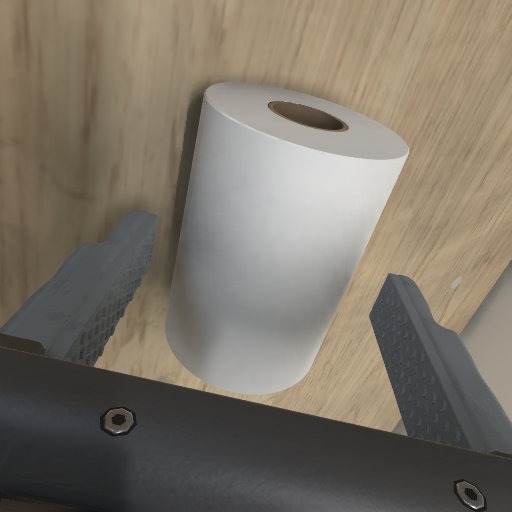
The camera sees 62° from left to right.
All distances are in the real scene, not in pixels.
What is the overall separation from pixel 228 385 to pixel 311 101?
0.117 metres

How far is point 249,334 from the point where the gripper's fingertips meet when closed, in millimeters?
25

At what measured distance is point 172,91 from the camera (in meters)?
0.154

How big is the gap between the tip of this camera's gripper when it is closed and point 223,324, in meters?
0.026

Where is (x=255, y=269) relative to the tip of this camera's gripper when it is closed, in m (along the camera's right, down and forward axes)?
(-0.005, 0.000, -0.015)

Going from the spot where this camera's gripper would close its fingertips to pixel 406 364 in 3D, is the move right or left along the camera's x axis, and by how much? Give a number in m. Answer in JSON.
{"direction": "right", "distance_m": 0.038}

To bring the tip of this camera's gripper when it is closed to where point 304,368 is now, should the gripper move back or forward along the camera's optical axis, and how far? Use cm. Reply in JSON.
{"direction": "forward", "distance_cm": 2.6}

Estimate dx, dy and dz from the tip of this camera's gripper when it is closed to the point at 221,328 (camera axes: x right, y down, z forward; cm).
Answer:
(-1.7, 2.2, 0.2)

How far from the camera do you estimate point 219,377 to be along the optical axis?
0.167 m

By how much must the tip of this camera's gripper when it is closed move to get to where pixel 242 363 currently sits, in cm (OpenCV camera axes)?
(-1.0, 3.7, 0.9)

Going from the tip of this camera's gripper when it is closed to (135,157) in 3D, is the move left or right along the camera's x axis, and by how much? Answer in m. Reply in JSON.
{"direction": "left", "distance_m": 0.051}

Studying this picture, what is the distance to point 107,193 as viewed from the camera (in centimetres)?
16.5

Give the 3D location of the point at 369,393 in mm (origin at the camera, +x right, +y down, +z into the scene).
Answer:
(118, 143, 440)

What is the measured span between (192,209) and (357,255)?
0.198ft

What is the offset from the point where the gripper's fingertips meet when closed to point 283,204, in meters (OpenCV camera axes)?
(0.003, -0.019, -0.028)

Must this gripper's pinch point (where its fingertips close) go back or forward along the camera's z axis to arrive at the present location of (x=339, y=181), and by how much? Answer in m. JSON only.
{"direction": "back", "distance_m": 0.032}

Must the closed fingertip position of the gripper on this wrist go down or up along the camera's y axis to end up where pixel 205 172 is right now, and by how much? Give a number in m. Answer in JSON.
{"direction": "up", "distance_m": 0.031}

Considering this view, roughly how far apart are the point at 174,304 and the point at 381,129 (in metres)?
0.105

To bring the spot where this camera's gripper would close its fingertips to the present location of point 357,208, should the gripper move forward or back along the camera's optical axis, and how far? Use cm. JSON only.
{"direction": "back", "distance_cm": 2.3}

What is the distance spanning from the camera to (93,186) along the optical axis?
16.0cm
